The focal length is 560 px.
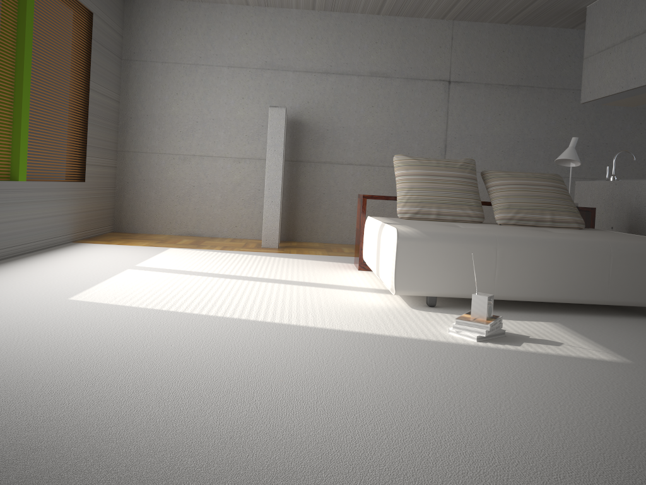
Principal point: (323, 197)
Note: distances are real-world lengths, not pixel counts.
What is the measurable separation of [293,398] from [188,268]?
301cm

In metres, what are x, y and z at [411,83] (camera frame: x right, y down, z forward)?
(1.21, -1.56, 7.64)

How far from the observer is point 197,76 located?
750 cm

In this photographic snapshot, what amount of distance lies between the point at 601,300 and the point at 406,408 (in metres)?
2.34

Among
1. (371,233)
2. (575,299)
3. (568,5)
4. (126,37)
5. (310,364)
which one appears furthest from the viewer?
(126,37)

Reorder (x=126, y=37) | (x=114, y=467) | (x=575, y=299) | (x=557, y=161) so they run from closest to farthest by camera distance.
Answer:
(x=114, y=467) → (x=575, y=299) → (x=557, y=161) → (x=126, y=37)

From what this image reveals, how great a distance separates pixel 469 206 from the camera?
4.98m

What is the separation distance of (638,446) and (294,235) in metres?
6.00

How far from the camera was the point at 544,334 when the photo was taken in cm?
319

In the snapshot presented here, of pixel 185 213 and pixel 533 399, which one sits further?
pixel 185 213

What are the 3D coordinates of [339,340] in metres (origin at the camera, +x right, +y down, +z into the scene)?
(0.08, 0.72, 2.82)

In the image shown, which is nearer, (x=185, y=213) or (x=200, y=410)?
(x=200, y=410)

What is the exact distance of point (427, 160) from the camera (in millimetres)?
5210

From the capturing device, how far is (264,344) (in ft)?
8.76

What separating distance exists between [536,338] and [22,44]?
15.4 ft

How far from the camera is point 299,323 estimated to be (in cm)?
313

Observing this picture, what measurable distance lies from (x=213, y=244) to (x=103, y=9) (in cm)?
310

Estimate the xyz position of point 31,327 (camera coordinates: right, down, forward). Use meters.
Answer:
(-1.43, 0.64, 2.74)

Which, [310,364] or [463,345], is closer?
[310,364]

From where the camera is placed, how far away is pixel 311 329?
299 centimetres

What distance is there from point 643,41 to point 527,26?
224 cm

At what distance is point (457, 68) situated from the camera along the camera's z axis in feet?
25.1

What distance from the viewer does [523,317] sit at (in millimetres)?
3589
